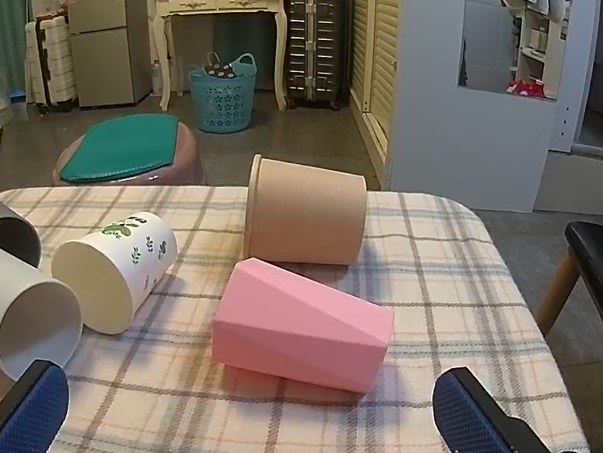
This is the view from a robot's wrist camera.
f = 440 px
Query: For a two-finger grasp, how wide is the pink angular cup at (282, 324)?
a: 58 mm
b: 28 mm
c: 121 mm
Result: a: 58 mm
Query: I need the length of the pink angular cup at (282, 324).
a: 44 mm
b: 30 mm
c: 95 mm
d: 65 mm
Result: c: 95 mm
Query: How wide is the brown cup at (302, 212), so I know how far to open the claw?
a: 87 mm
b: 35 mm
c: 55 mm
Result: a: 87 mm
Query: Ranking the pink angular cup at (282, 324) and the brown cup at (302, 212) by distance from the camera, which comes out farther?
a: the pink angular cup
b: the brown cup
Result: b: the brown cup
